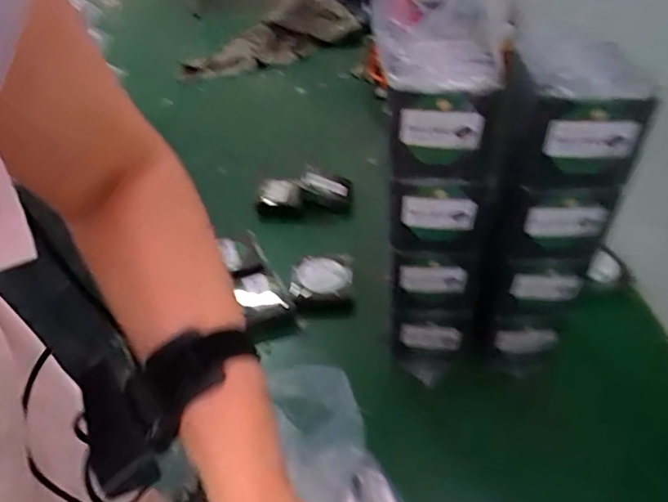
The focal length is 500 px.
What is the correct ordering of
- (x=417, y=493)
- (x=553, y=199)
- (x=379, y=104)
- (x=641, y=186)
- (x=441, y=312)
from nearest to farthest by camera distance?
1. (x=553, y=199)
2. (x=417, y=493)
3. (x=441, y=312)
4. (x=641, y=186)
5. (x=379, y=104)

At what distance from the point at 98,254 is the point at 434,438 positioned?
1.03 meters

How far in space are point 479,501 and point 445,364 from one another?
384 mm

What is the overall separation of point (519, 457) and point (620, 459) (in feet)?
0.62

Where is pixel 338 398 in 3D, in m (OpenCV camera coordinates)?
(0.006, 0.210, 0.716)

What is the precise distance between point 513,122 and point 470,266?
0.35 meters

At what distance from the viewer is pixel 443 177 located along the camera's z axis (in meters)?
1.02

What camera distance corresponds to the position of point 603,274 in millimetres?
1433

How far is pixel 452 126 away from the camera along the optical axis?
0.93 metres

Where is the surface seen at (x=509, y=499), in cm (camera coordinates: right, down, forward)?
(36.5, 51.7, 104.9)

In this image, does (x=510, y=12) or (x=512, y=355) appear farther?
(x=510, y=12)

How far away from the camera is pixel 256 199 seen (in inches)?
82.14

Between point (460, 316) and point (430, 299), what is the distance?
90mm

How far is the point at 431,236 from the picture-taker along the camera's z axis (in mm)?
1099

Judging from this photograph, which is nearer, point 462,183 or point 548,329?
point 462,183

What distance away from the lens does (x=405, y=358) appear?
142.1 centimetres

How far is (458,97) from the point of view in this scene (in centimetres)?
89.8

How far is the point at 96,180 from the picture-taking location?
12.04 inches

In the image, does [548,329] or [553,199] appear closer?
[553,199]

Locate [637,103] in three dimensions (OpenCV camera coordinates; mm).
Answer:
(485, -236, 804)

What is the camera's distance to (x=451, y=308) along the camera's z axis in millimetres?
1230

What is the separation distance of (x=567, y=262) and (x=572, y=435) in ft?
1.17

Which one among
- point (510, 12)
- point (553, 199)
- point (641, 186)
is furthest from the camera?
point (510, 12)
